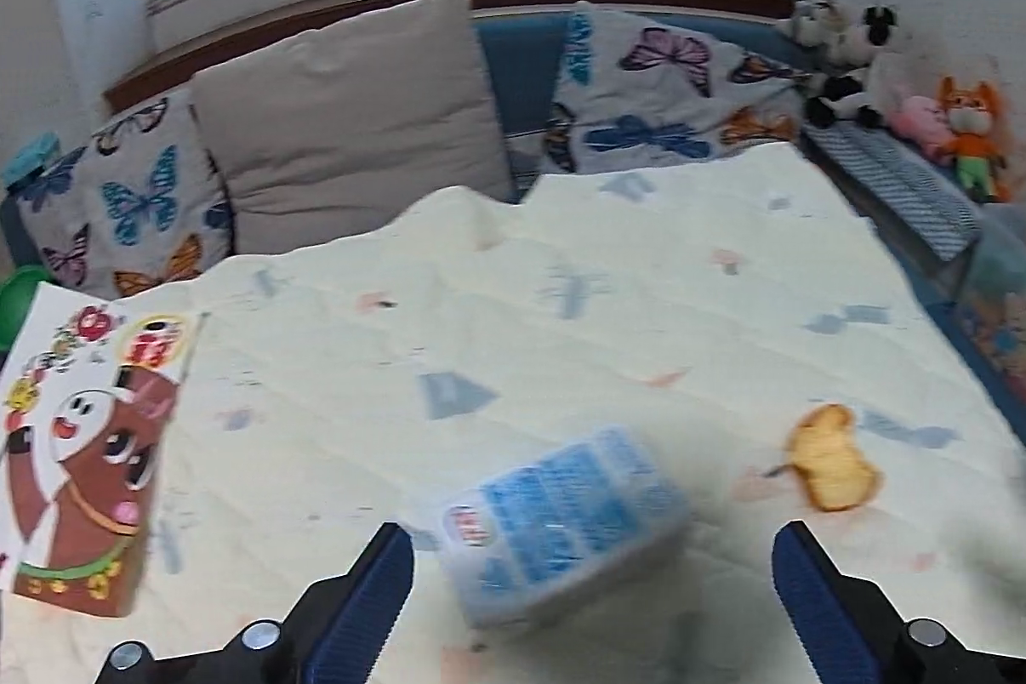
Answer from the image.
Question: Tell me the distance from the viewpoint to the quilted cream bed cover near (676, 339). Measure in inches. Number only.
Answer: 13.7

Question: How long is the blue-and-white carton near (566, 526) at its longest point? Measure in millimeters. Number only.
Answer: 104

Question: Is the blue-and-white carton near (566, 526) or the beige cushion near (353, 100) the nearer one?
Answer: blue-and-white carton

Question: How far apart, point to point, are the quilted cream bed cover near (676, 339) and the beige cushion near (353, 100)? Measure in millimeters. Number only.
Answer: 841

